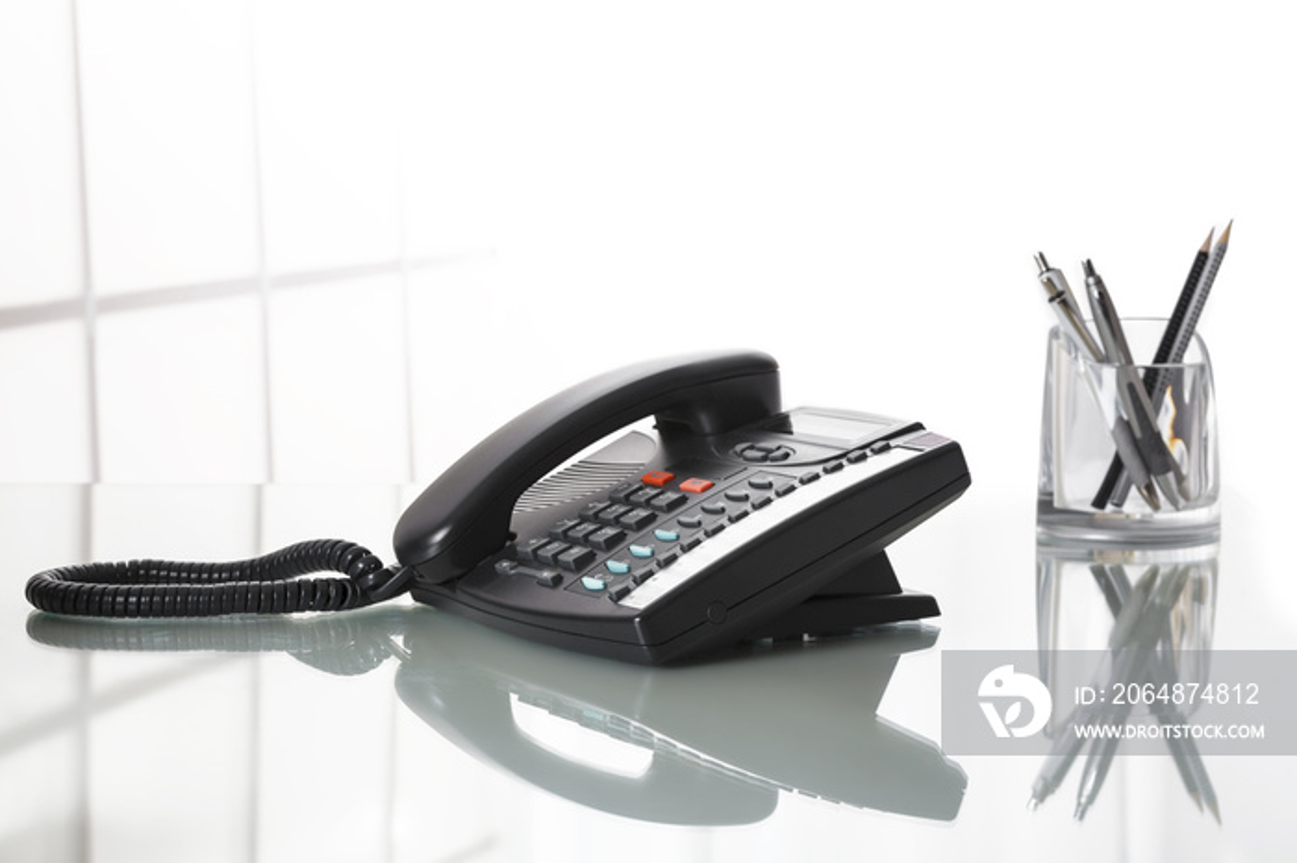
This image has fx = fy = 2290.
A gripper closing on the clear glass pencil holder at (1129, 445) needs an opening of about 80 mm.
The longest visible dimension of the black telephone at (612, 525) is 369 mm.
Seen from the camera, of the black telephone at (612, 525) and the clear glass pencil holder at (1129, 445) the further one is the clear glass pencil holder.
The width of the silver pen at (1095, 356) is 11 mm.
